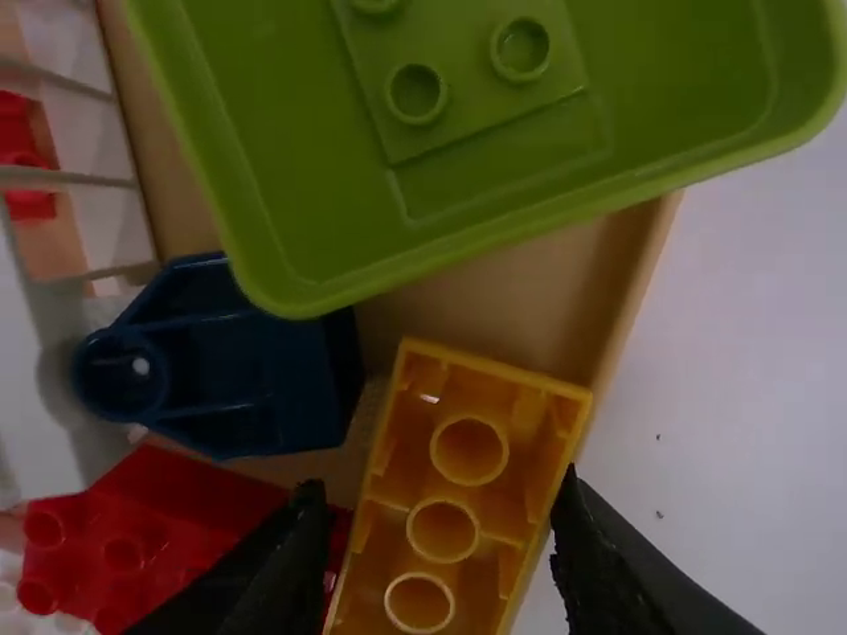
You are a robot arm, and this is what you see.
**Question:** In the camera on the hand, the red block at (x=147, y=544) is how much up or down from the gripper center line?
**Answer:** That's 0.9 cm down, gripper frame.

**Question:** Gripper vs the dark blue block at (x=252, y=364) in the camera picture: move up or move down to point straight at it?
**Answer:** Move the hand up.

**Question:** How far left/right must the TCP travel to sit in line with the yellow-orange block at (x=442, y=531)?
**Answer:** Best guess: 0.1 cm right.

